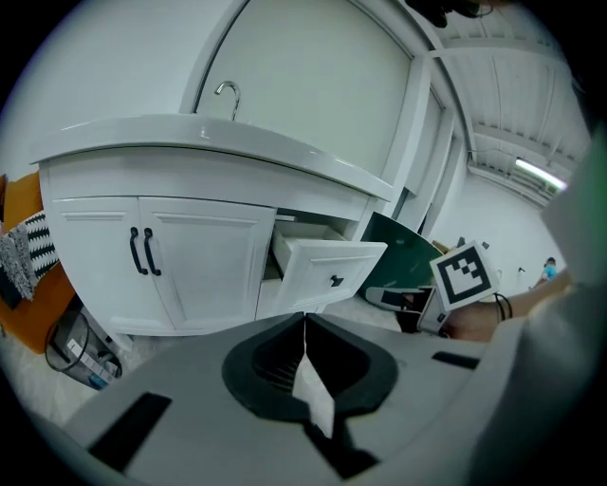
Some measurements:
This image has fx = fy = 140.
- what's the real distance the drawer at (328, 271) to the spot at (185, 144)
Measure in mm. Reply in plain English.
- Around 365 millimetres, point to point.
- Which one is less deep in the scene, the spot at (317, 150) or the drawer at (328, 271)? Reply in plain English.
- The spot at (317, 150) is closer to the camera.
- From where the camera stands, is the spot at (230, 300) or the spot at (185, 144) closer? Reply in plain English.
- Pretty sure it's the spot at (185, 144).
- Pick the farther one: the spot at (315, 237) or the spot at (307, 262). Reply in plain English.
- The spot at (315, 237) is the farther one.
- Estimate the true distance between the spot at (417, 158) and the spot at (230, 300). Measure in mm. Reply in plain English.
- Straight line: 2332 millimetres.
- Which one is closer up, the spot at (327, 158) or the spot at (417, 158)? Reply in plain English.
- Should be the spot at (327, 158).
